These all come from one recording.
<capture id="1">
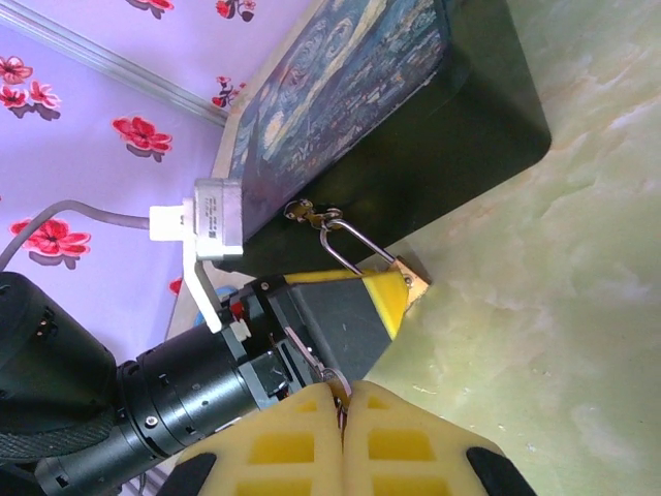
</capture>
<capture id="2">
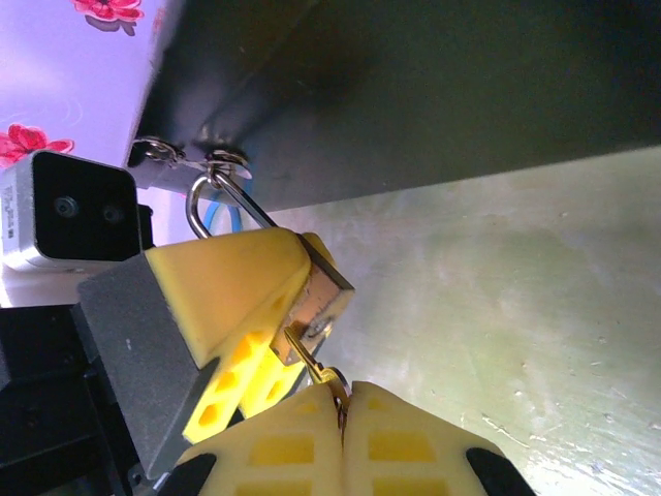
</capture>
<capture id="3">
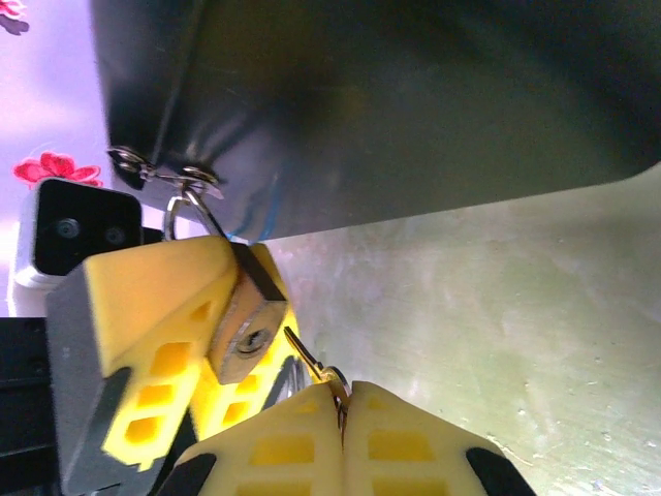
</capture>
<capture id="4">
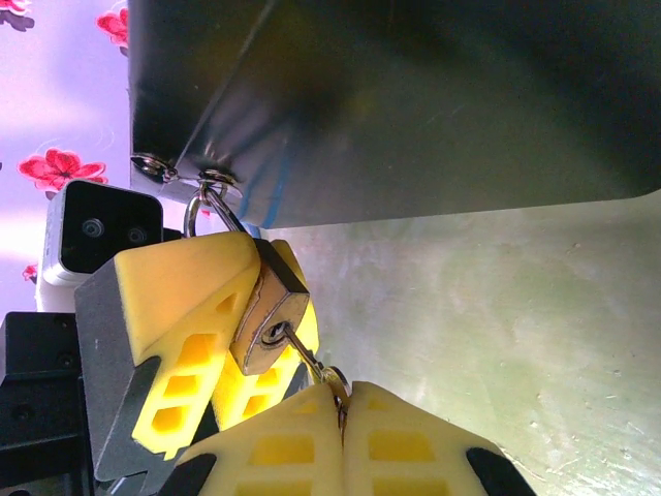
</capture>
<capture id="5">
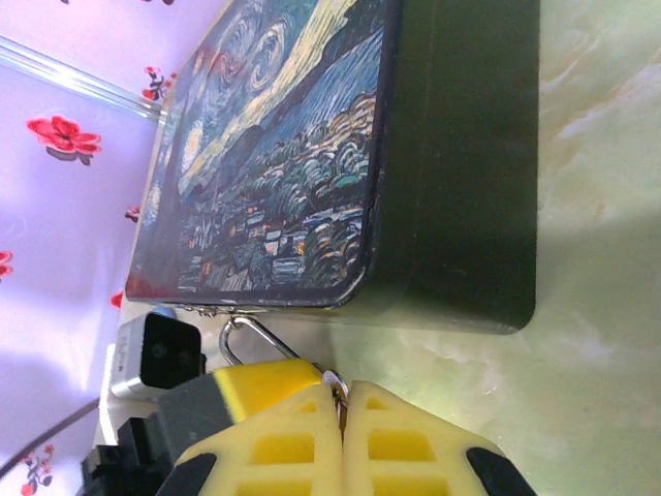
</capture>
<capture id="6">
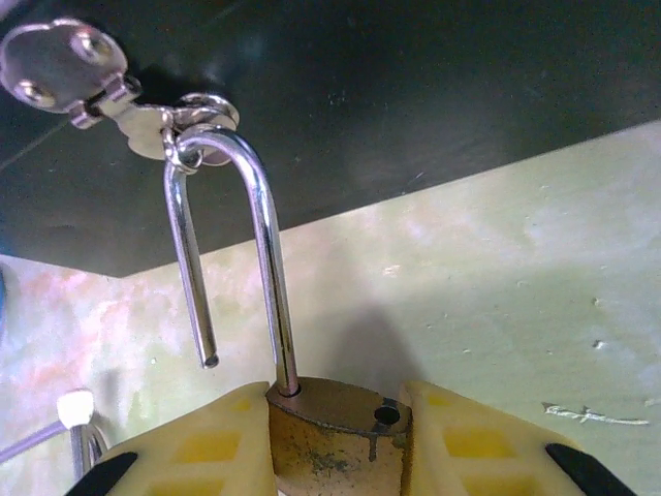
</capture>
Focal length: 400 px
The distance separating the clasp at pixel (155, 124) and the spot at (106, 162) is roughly 0.02 m.
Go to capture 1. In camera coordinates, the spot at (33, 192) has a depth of 0.70 m.
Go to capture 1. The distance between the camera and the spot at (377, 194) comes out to 0.23 m.
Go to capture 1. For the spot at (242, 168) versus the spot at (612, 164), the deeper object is the spot at (242, 168).
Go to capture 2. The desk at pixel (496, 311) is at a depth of 0.13 m.
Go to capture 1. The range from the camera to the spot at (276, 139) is 0.29 m.
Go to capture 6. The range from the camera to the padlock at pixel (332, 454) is 0.07 m.
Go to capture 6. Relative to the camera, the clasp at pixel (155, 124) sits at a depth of 0.07 m.
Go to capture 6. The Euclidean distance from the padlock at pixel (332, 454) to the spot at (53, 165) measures 0.08 m.
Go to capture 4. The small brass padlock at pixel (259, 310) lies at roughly 0.10 m from the camera.
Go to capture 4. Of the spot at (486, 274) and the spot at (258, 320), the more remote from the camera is the spot at (486, 274).
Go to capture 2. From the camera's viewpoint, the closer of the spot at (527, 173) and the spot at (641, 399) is the spot at (641, 399).
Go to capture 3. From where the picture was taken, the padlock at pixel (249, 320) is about 0.10 m away.
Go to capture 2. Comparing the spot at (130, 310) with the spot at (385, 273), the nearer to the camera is the spot at (130, 310).
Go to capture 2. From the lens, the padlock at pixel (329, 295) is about 0.11 m away.
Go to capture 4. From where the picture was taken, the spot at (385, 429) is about 0.07 m away.
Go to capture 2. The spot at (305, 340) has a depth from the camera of 0.11 m.
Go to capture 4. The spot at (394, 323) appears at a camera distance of 0.19 m.
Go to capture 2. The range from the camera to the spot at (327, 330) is 0.12 m.
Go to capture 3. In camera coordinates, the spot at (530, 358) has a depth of 0.12 m.
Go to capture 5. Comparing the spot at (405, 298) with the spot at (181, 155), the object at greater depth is the spot at (181, 155).
